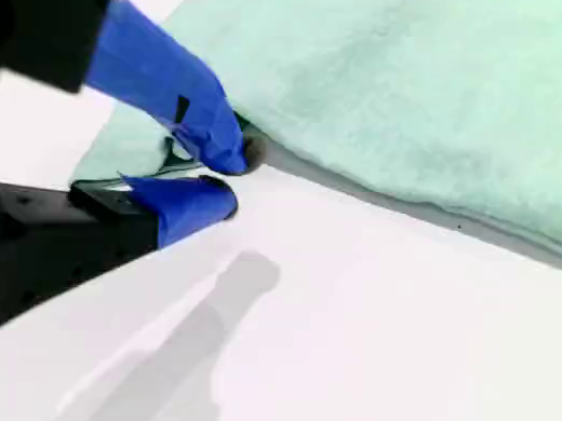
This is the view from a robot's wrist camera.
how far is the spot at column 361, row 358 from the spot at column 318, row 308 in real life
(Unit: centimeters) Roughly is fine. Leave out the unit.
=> 2
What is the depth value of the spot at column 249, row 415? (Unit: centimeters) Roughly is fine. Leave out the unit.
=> 13
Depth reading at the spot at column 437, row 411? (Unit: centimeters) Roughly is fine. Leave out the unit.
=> 11
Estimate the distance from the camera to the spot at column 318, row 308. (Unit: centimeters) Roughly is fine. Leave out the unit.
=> 14
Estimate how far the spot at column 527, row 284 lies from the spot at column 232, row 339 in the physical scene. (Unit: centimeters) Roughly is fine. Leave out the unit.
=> 8
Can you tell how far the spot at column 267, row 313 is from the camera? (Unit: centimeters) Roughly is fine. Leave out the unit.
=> 15
